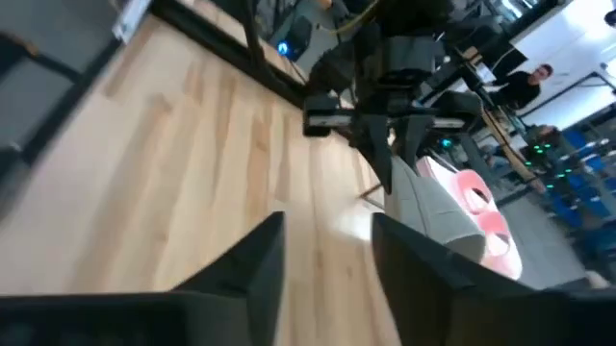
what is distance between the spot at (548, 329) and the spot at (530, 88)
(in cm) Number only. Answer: 434.6
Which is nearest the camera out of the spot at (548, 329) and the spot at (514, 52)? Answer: spot at (548, 329)
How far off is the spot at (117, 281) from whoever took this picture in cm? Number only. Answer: 29.9
